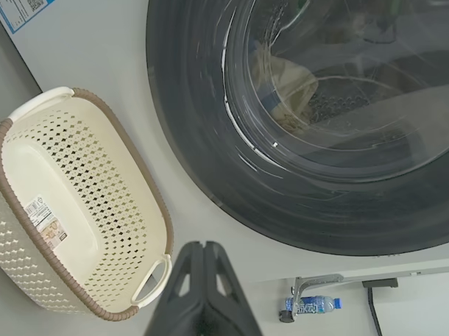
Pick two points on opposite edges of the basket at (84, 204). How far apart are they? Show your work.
True size ~ 24.1 cm
Opposite edges: (1, 267), (142, 161)
Apparent size = sqrt((142 - 1)**2 + (267 - 161)**2) = 176 px
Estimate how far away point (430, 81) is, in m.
0.407
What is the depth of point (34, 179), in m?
0.538
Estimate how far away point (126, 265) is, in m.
0.566
